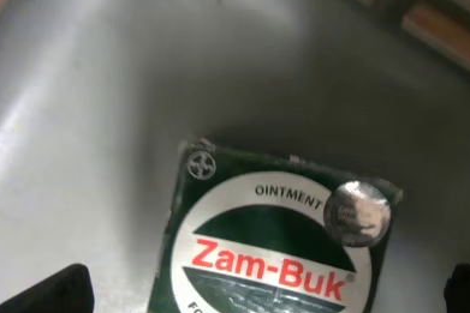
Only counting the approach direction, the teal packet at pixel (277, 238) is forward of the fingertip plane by 0.015 m.
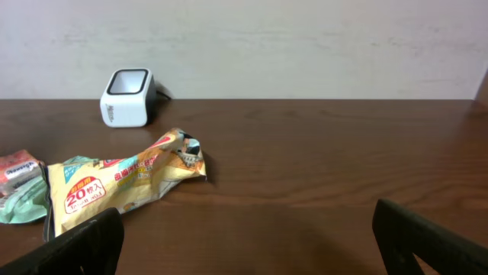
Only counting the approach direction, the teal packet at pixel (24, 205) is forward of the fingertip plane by 0.156 m.
